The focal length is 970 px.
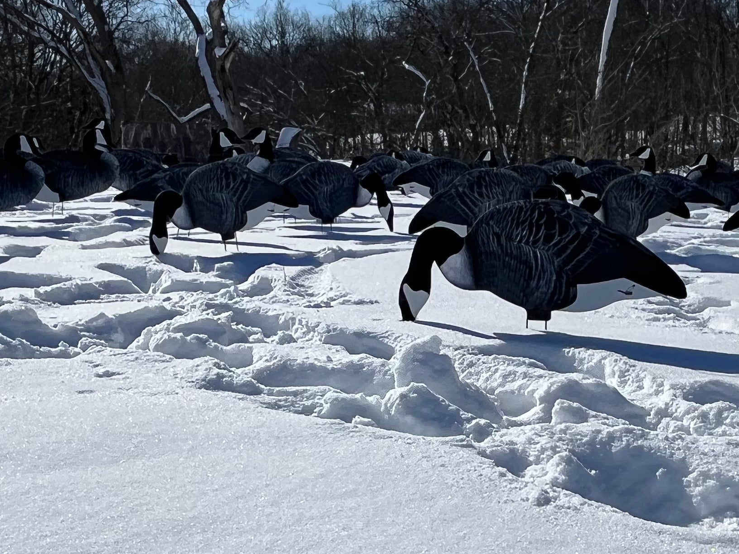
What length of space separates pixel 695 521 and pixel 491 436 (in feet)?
2.76

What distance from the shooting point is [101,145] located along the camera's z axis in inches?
519

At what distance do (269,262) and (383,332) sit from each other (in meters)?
3.12

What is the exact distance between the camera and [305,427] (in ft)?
10.7

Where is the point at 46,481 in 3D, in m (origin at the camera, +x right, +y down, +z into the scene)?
(-0.90, 0.58, 2.74)

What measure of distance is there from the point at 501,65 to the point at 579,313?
2510 cm

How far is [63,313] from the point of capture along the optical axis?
5365mm

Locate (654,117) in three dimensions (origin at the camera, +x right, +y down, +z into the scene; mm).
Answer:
(9534, -5256, 32408)

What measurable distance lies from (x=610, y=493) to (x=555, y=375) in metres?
1.02

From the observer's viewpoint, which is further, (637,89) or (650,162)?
(637,89)

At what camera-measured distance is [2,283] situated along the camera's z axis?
6.63 metres

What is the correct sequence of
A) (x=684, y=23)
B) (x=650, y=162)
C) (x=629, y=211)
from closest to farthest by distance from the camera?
(x=629, y=211)
(x=650, y=162)
(x=684, y=23)

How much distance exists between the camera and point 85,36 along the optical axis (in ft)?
65.4

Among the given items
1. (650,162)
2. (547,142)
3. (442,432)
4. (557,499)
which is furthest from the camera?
(547,142)

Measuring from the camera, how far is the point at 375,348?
15.0ft

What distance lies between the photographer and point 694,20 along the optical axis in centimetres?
3616

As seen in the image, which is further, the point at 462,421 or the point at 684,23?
the point at 684,23

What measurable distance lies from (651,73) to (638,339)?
29.6 m

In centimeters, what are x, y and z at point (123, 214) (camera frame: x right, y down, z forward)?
(-277, -67, 1140)

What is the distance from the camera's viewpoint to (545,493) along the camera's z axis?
264cm

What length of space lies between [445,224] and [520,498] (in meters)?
3.79

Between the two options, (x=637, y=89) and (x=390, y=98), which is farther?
(x=390, y=98)

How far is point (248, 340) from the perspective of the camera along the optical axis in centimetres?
485
